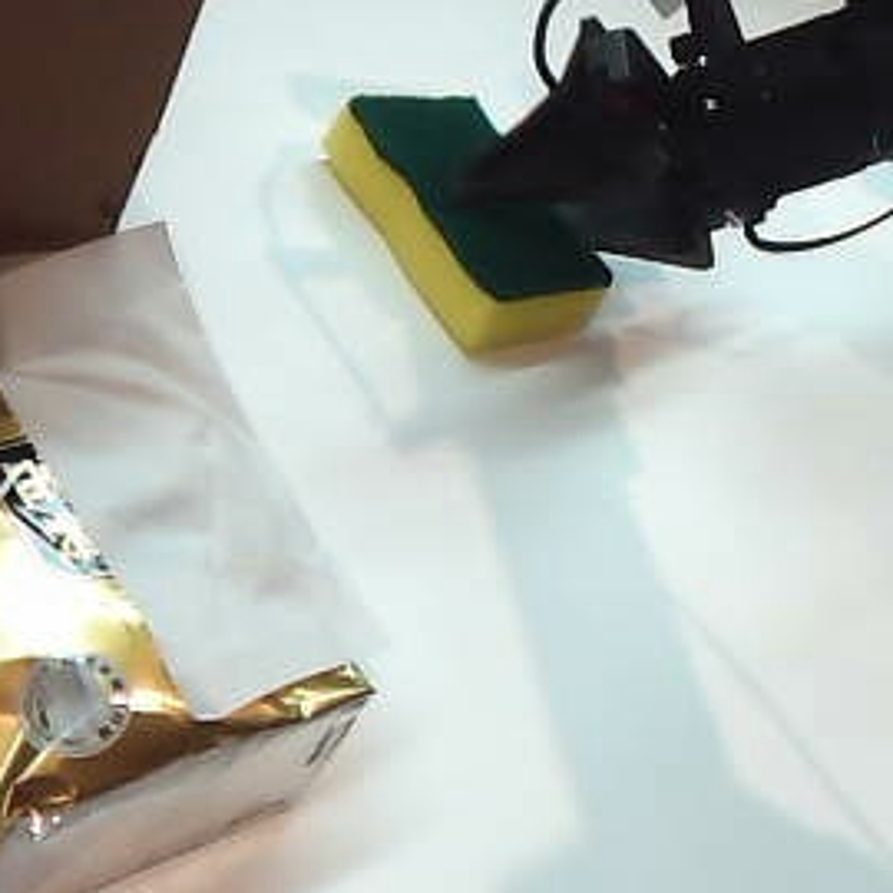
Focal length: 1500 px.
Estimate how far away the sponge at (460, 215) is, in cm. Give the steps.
Physical span ≈ 11.4 cm
Opposite edges: (367, 96), (555, 336)
Apparent span = √((555 - 367)² + (336 - 96)²) = 305 px
Distance from the camera = focal length · physical span / apparent span = 1500 · 11.4 / 305 = 56.1 cm
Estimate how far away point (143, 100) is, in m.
0.357
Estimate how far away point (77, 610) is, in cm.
33.1
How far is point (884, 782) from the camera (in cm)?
54.8
